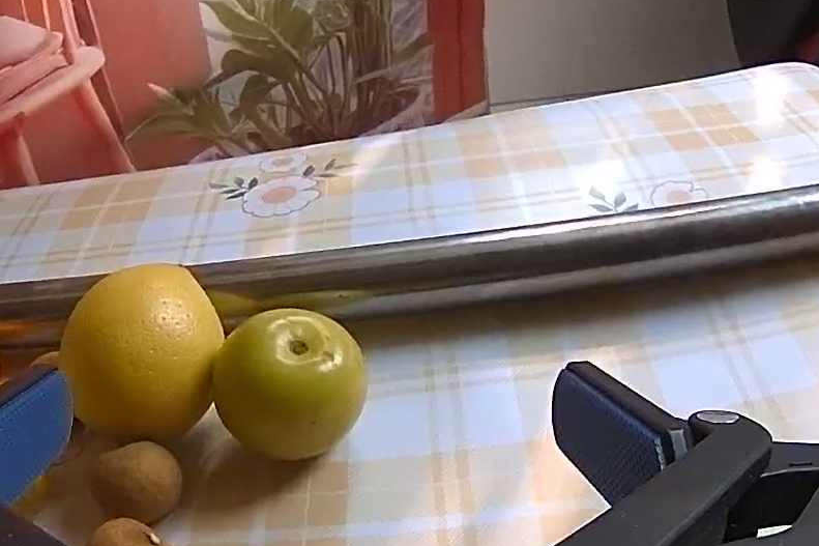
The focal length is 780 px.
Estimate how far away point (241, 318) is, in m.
0.28
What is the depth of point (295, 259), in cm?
28.1
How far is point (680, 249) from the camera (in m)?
0.26
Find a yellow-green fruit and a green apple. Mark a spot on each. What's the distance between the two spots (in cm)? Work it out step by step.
Yellow-green fruit: pixel (143, 336), depth ≈ 22.9 cm
Green apple: pixel (287, 378), depth ≈ 21.8 cm
Offset in the image plane ≈ 4.5 cm
Depth offset = 22.9 - 21.8 = 1.1 cm
Straight-line distance = √(offset in the image plane² + depth offset²) = √(4.5² + 1.1²) = 4.6 cm
